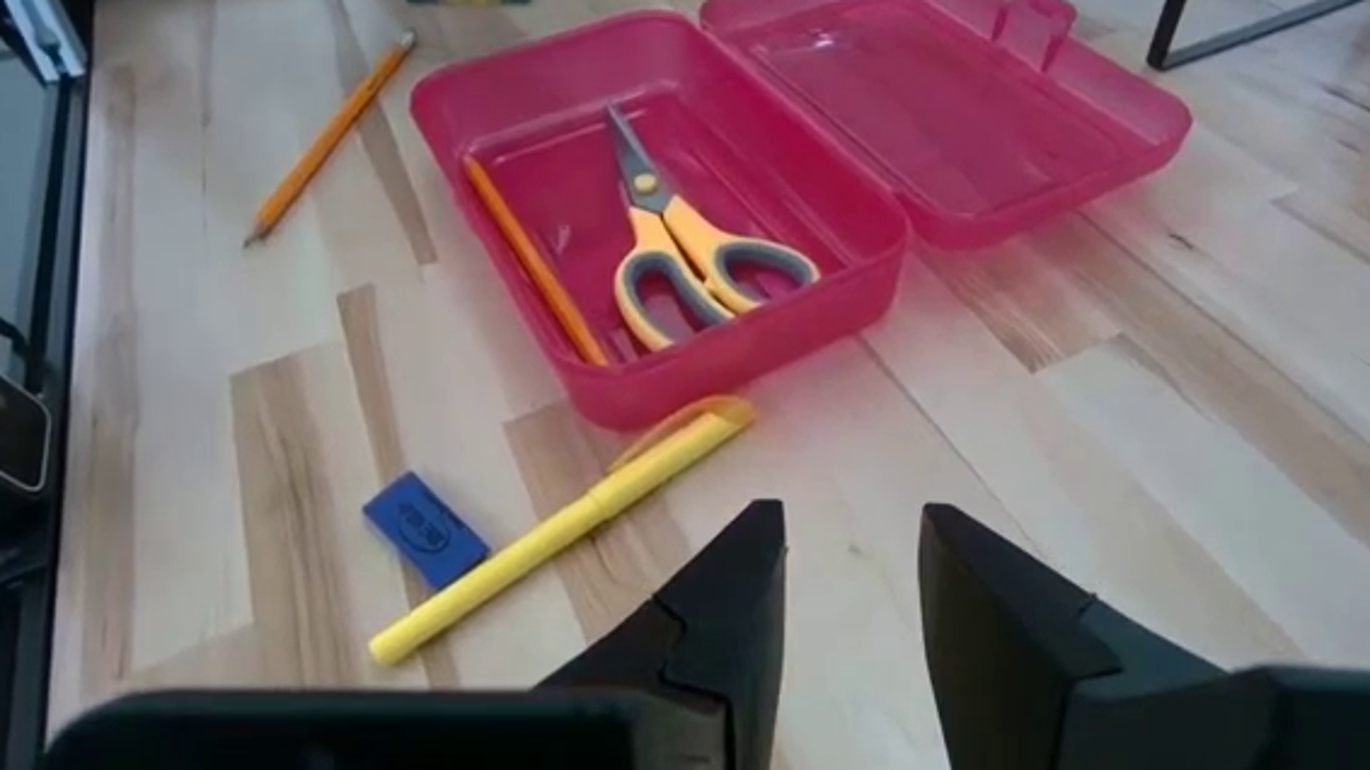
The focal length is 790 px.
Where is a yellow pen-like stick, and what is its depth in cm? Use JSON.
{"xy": [562, 529], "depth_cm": 24.2}
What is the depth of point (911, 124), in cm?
39.1
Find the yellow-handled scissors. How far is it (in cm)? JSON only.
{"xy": [676, 231], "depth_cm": 32.3}
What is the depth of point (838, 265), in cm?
32.3
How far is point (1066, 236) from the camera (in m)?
0.335
